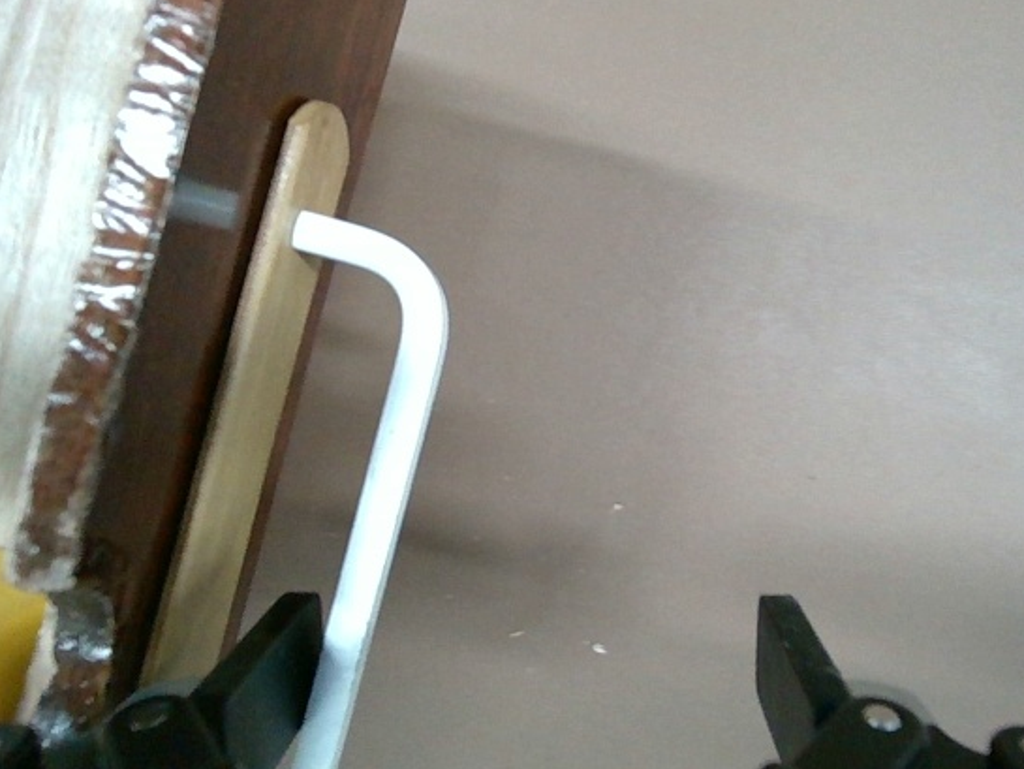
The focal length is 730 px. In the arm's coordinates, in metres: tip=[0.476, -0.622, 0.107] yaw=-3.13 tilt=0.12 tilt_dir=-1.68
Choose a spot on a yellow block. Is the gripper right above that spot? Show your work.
Yellow block: at (12, 613)
Going straight down, the gripper lands at: (558, 529)
Offset right in the picture ~ -0.115 m
Offset up in the picture ~ 0.008 m, ignoring height (the point only appears below the landing spot because of the viewpoint)
Picture right, in the arm's axes = (cos(yaw), sin(yaw)) = (cos(-3.13), sin(-3.13)) = (-1.000, -0.012)
Picture up, in the arm's axes = (-sin(yaw), cos(yaw)) = (0.012, -1.000)
Move = offset right * picture right + offset up * picture up = -0.115 * (-1.000, -0.012) + 0.008 * (0.012, -1.000) = (0.115, -0.007) m
Target = tip + move = (0.476, -0.622) + (0.115, -0.007) = (0.591, -0.629) m
Length of the move = sqrt(0.115**2 + (-0.007)**2) = 0.115 m
Lined up (within 0.02 m)? 0.115 >= 0.02, so no
